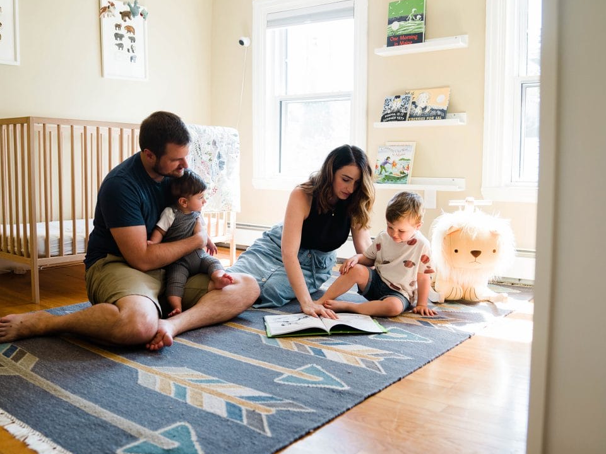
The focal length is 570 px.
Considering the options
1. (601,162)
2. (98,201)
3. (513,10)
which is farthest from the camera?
(513,10)

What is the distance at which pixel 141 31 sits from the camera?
380cm

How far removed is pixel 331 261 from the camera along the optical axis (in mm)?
2580

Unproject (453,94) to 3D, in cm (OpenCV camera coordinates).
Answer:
(85, -75, 322)

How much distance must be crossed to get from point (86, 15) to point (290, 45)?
4.47 feet

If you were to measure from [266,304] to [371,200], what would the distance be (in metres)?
0.61

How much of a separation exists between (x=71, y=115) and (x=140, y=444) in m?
2.75

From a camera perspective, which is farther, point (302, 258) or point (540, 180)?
point (302, 258)

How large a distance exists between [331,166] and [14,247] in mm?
1534

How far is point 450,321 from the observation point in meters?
2.25

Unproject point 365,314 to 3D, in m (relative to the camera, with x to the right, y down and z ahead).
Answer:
(0.24, 0.34, 2.22)

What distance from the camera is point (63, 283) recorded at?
2.92 m

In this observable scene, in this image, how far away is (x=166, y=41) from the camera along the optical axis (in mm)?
4004

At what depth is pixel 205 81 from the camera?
4321 millimetres

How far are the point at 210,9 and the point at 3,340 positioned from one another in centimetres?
318

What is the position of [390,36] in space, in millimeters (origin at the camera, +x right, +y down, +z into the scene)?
(516, -1124, 3361)

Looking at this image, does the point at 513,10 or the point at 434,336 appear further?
the point at 513,10

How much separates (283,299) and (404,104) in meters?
1.56

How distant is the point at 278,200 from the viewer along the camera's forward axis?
4.10 metres

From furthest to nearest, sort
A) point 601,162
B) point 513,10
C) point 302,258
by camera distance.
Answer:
1. point 513,10
2. point 302,258
3. point 601,162

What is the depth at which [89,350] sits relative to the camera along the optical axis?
70.9 inches

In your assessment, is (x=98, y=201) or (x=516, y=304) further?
(x=516, y=304)

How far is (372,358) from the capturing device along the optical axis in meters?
1.76
